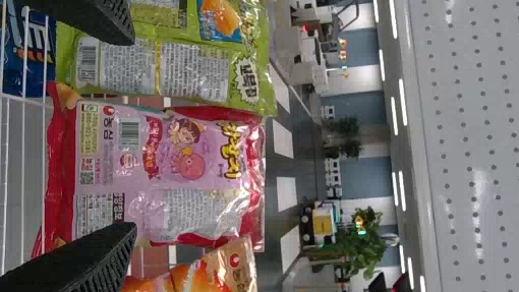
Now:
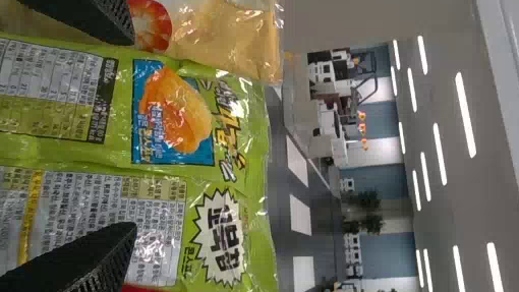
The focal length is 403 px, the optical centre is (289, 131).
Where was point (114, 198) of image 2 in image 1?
[194, 57]
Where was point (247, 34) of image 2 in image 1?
out of view
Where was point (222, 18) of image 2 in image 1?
out of view
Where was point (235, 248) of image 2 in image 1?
[254, 87]
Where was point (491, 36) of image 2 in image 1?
out of view
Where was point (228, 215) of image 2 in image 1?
[250, 69]
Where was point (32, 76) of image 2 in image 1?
out of view
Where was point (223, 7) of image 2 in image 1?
out of view
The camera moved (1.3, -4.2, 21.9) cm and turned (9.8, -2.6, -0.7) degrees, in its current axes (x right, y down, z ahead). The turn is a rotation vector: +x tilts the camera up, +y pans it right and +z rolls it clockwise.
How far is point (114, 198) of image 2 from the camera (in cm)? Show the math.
Match in image 1: (194, 57)
Lens distortion: small
With the camera's turn undone = (194, 57) rotated by (-9.8, 2.6, 0.7) degrees = (215, 126)
Shift in x = 215 - 114 = 101 px
Pixels from centre = 215 - 289 = -74 px
Depth = (focal length * move right - pixels from centre * move ahead) / shift = (403 * 1.3 - (-74) * 21.9) / 101 = (523.9 - (-1620.6)) / 101 = 2144.5 / 101 = 21.2 cm
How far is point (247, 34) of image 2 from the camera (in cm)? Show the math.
Match in image 1: out of view, so can't triangulate
Depth: about 27.8 cm
